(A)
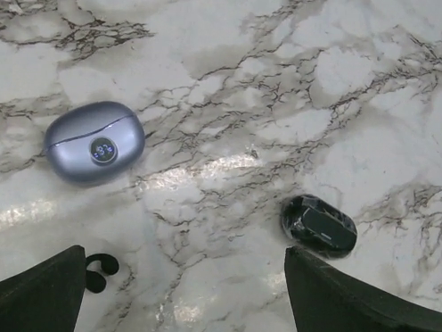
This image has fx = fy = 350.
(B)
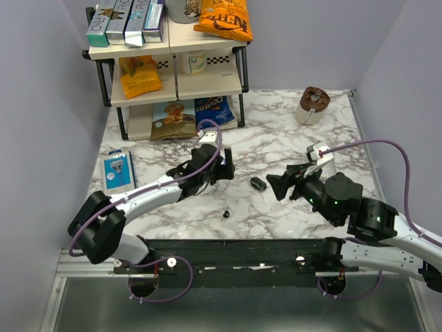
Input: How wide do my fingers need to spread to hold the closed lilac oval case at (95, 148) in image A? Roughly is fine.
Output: 0.06 m
